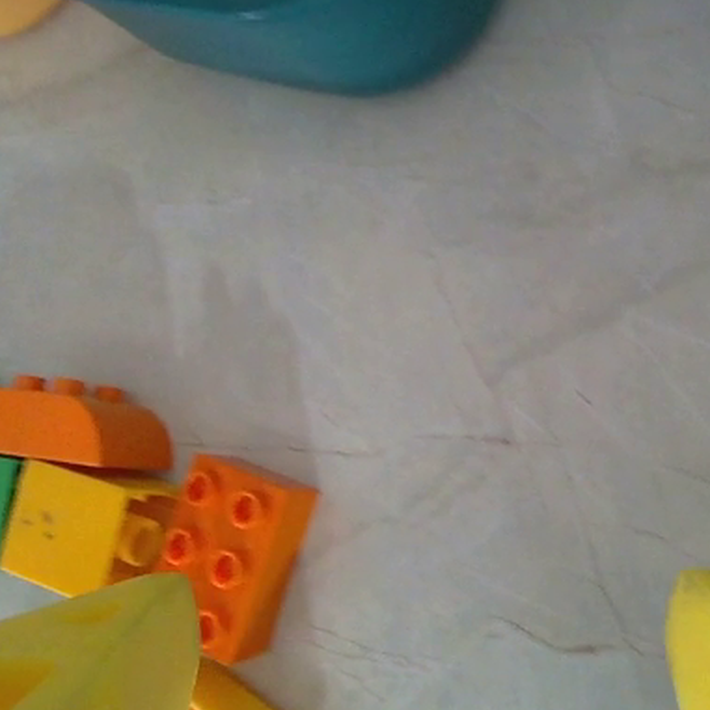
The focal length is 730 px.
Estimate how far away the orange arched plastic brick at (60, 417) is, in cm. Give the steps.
Real size ~ 2.4 cm
Edges: (55, 460), (66, 379)
Apparent size = sqrt((66 - 55)**2 + (460 - 379)**2) = 82 px
Distance from the camera = focal length * real size / apparent size = 730 * 2.4 / 82 = 21.4 cm
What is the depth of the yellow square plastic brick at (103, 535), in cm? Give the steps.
Real size ~ 4.4 cm
Edges: (12, 512), (159, 549)
Apparent size = sqrt((159 - 12)**2 + (549 - 512)**2) = 152 px
Distance from the camera = focal length * real size / apparent size = 730 * 4.4 / 152 = 21.1 cm
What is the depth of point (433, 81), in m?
0.223
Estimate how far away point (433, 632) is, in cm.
18.9
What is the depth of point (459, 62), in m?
0.221
